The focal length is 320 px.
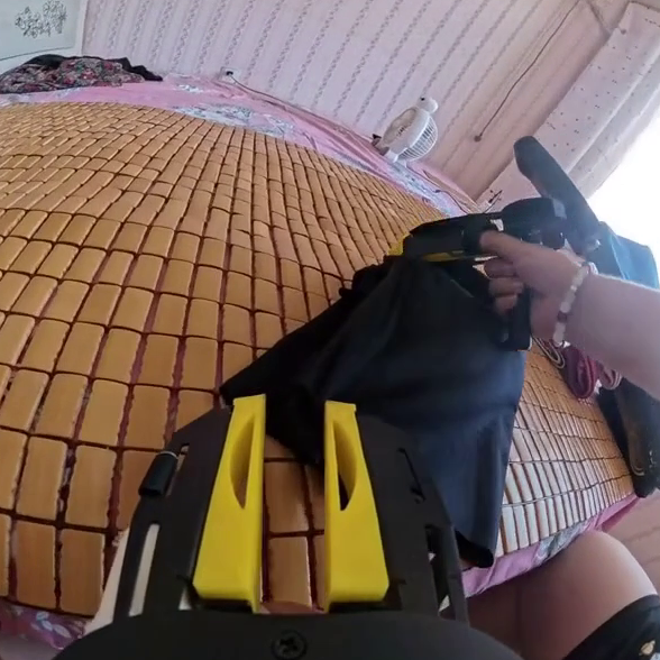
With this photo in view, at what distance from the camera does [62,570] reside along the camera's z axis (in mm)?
88

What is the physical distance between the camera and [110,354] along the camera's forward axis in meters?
0.188

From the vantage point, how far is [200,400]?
19.7 cm

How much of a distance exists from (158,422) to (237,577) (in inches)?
5.92

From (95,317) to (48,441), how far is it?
10.5 cm

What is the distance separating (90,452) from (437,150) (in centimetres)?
236.8

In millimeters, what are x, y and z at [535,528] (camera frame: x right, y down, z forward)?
(255, 218, 282)

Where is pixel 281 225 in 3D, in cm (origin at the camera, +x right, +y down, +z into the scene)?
(-6.5, -14.9, 43.5)

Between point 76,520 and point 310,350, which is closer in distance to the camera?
point 76,520

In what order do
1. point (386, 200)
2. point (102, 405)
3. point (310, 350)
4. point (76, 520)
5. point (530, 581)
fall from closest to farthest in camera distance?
point (76, 520) → point (102, 405) → point (310, 350) → point (530, 581) → point (386, 200)

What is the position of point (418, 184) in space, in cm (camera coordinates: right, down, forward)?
(35.4, -59.1, 120.7)

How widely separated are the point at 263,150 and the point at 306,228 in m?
0.347

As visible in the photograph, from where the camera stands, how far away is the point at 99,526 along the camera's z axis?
0.376 ft

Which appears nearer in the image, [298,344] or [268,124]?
[298,344]

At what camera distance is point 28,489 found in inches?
4.14

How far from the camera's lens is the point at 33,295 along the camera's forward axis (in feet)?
0.608

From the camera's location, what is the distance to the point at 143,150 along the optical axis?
1.438ft

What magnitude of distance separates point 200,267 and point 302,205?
0.949ft

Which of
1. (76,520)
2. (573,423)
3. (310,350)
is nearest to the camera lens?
(76,520)

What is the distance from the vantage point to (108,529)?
0.381 feet

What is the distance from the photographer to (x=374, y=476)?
82 millimetres

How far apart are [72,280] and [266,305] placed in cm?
17.9

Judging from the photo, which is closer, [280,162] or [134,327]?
[134,327]
